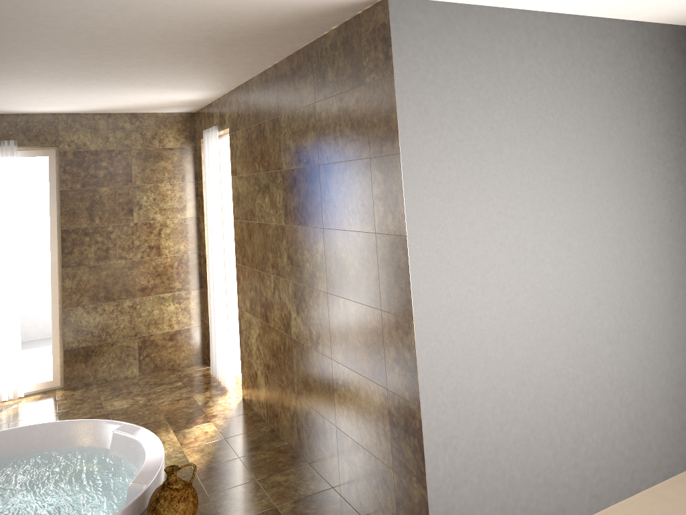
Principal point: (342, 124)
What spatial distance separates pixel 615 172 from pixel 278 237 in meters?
2.12

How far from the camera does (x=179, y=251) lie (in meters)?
5.76

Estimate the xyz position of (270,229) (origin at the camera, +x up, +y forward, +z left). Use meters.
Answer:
(-0.74, 4.04, 0.51)

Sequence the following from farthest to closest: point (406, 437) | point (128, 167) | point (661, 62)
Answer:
point (128, 167) > point (661, 62) > point (406, 437)

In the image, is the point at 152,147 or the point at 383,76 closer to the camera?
the point at 383,76

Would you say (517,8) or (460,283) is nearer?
(460,283)

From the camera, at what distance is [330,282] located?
10.5 feet

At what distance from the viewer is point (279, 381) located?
3.94 meters

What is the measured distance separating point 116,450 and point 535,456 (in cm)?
255

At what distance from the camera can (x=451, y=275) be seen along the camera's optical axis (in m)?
2.59

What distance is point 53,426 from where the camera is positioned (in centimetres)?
389

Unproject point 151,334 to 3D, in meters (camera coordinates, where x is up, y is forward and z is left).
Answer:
(-2.01, 5.55, 1.83)

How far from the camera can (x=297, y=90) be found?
356 cm

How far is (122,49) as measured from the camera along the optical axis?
3.23 meters

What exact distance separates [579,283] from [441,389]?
956 mm

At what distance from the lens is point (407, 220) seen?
252 centimetres

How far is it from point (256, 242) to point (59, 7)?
237 centimetres

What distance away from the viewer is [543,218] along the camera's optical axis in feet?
9.46

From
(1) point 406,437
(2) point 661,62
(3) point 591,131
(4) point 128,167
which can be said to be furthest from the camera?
(4) point 128,167

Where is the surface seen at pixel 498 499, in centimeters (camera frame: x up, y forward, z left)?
(-166, 256, -69)

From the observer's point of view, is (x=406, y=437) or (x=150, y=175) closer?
(x=406, y=437)

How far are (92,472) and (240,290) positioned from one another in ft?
5.21

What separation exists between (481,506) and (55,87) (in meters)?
3.69
